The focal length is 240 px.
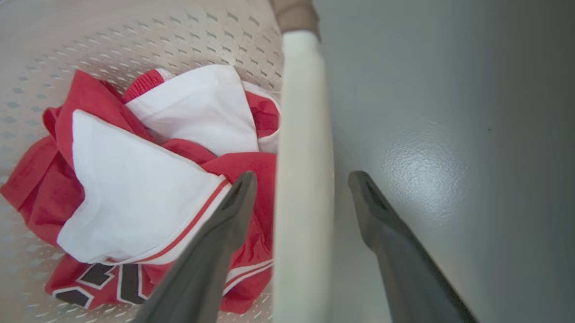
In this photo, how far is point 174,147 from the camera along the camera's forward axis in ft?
0.570

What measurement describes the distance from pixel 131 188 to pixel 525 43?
11.33 inches

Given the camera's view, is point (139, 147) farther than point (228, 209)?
Yes

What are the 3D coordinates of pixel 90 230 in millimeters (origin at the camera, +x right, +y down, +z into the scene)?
(-144, 51, 176)

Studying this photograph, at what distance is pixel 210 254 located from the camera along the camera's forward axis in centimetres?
7.0

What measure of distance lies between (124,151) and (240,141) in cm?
7.6

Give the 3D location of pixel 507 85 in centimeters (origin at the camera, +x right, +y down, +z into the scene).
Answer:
(16.2, -5.6, 16.5)

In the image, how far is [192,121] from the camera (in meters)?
0.178

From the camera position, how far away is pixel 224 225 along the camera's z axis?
80mm

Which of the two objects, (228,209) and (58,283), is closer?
(228,209)

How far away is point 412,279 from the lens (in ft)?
0.210

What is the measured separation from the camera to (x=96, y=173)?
16.7 centimetres

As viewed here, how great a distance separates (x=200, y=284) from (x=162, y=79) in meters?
0.164

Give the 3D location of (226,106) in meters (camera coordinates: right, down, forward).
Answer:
(-0.043, -0.040, 0.172)

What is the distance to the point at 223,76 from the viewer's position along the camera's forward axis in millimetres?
171

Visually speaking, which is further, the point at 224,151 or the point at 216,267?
the point at 224,151

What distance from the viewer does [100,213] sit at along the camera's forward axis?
0.175 metres

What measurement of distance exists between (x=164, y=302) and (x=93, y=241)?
6.53 inches

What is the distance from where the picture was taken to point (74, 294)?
17.9 cm

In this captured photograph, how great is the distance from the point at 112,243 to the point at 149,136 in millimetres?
81

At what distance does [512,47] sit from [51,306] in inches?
15.76
